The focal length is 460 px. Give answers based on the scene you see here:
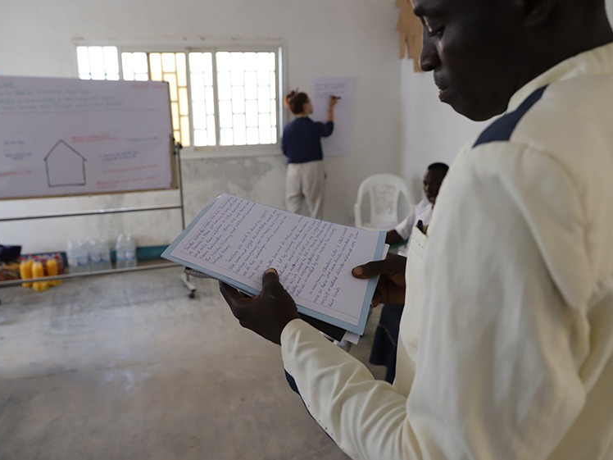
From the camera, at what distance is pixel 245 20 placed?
411 centimetres

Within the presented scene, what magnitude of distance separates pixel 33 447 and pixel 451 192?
7.24 ft

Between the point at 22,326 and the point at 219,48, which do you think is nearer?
the point at 22,326

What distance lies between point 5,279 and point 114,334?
1.42 meters

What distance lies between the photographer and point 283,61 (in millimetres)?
4238

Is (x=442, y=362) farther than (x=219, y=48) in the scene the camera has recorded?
No

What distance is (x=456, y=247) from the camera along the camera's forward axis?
1.22 ft

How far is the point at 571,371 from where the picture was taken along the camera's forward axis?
0.37m

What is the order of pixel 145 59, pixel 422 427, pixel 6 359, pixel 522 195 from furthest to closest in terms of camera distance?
1. pixel 145 59
2. pixel 6 359
3. pixel 422 427
4. pixel 522 195

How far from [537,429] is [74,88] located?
11.0 feet

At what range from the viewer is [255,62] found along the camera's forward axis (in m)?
4.30

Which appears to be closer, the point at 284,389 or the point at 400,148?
the point at 284,389

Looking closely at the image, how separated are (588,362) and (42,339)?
10.3ft

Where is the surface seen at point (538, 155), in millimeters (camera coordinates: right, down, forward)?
(167, -53, 337)

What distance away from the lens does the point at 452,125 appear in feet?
12.1

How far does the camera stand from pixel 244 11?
4.08 m

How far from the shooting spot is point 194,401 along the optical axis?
2226mm

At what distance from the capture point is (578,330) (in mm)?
363

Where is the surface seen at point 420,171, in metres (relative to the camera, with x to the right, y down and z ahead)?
(1.05, -0.54, 4.32)

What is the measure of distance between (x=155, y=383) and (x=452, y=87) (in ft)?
7.58

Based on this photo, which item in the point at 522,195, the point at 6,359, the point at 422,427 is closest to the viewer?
the point at 522,195

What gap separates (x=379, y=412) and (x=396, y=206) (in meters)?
3.90

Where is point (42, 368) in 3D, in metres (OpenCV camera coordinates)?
(-1.45, 0.76, 2.51)
